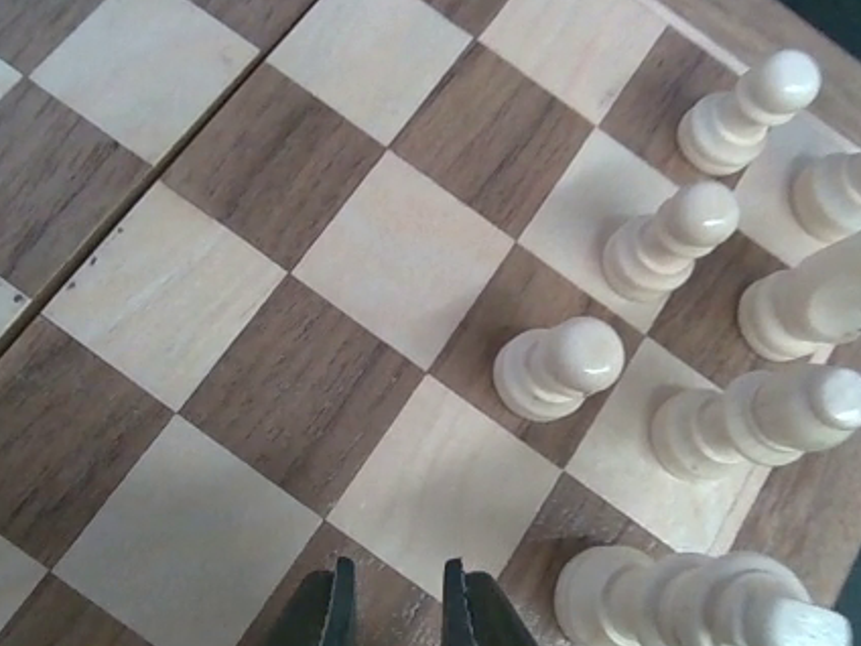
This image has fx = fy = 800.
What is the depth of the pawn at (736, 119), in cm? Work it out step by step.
Physical size ≈ 2.8 cm
Opposite edges: (692, 162), (805, 53)
Size in pixels = √((805 - 692)² + (162 - 53)²) = 157 px
Distance = focal length · physical size / size in pixels = 800 · 2.8 / 157 = 14.3 cm
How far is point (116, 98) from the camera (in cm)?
14.2
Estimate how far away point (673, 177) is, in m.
0.157
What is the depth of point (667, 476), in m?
0.143
